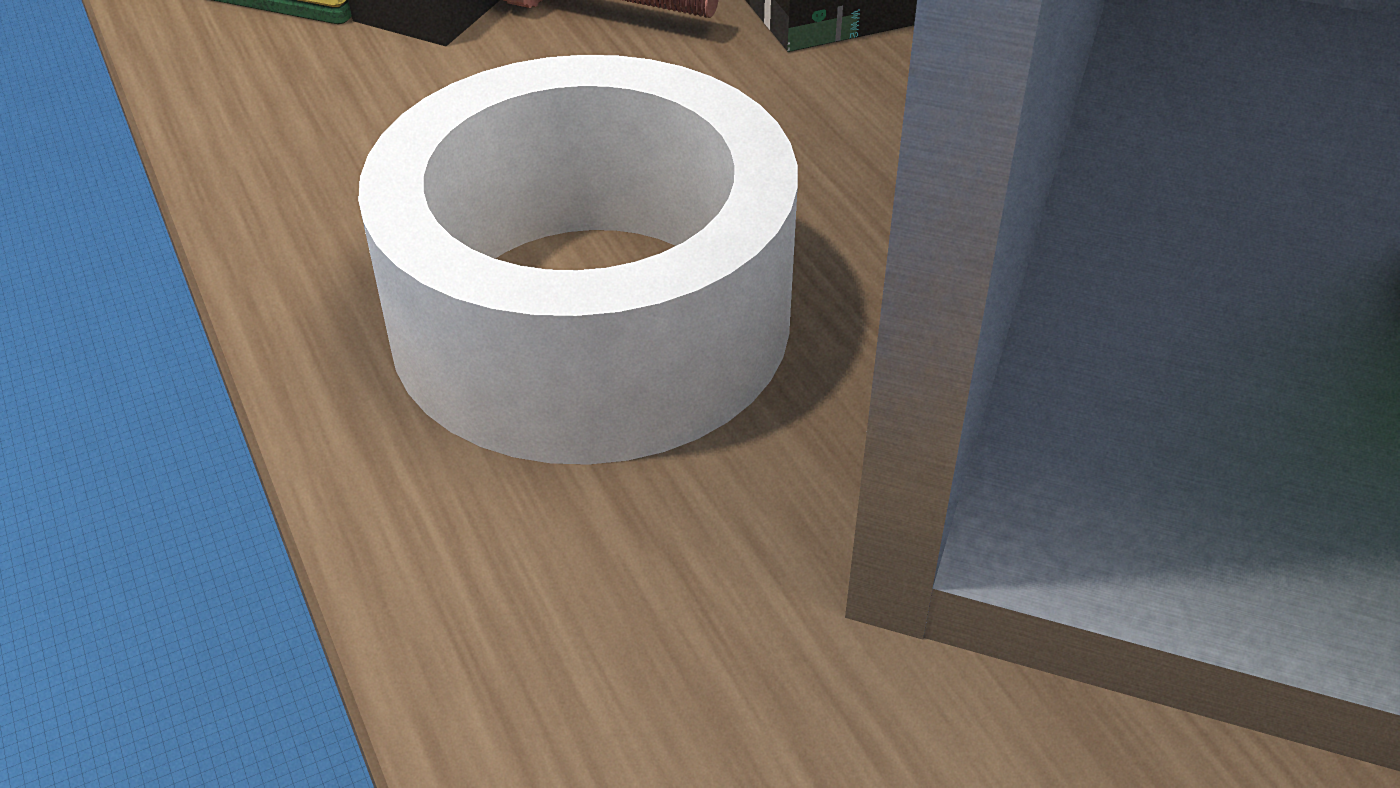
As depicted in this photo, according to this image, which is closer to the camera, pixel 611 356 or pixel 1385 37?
pixel 611 356

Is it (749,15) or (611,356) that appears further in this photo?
(749,15)

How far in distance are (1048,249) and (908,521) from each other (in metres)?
0.122

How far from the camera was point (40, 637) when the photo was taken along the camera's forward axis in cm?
104.8

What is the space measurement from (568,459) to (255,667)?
2.540 feet

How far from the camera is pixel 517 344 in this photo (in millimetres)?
312

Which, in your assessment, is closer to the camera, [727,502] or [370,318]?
[727,502]

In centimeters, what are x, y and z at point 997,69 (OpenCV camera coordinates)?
(4.3, -4.7, 20.4)

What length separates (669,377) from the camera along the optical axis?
12.77 inches

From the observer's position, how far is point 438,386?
0.336m

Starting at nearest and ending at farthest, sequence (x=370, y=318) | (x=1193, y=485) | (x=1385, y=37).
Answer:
(x=1193, y=485)
(x=370, y=318)
(x=1385, y=37)

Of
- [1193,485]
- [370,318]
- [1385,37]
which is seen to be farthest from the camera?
[1385,37]

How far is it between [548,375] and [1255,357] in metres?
0.170

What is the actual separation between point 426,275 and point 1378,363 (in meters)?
0.227

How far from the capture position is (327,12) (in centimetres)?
48.2

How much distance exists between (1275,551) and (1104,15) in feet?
0.728

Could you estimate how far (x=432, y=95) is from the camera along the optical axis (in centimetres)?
36.6

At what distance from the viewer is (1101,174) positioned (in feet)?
1.287

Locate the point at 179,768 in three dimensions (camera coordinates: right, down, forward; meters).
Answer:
(-0.361, 0.260, 0.970)

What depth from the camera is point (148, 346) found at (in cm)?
127.6

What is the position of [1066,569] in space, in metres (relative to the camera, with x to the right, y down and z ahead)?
(0.077, 0.037, 0.293)

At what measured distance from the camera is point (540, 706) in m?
0.290

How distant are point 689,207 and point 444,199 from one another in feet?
0.220
